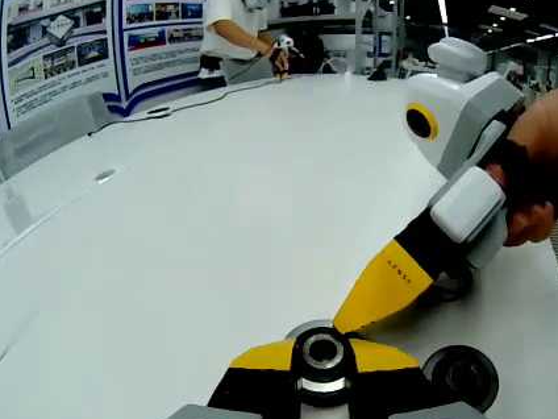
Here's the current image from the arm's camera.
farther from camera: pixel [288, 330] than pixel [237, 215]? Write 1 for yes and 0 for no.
0

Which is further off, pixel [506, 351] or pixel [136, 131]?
pixel [136, 131]

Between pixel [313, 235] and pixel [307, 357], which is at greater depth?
pixel [313, 235]

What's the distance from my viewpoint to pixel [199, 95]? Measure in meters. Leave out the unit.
1.103

